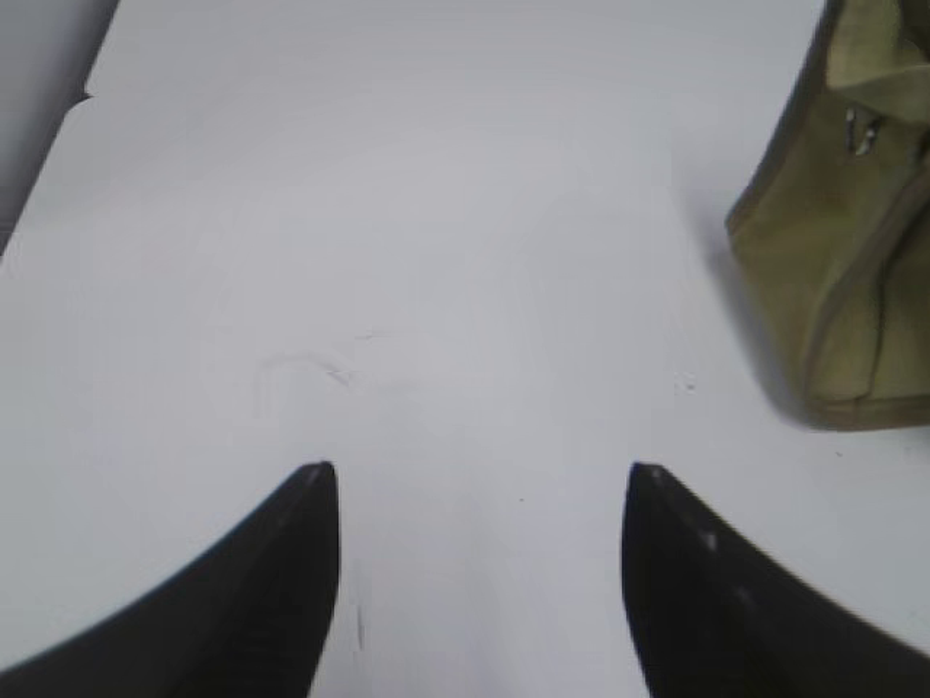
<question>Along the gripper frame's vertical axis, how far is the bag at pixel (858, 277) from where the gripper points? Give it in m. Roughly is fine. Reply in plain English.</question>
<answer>Go 0.03m down.</answer>
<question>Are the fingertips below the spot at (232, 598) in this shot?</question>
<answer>No.</answer>
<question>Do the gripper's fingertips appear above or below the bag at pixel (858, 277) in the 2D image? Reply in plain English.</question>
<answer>In the 2D image, the gripper's fingertips are below the bag at pixel (858, 277).</answer>
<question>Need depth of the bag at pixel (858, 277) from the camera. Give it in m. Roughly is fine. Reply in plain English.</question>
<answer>Roughly 0.34m from the viewpoint.</answer>
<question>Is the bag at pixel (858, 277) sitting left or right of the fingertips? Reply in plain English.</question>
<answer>Right, judging by the image.</answer>
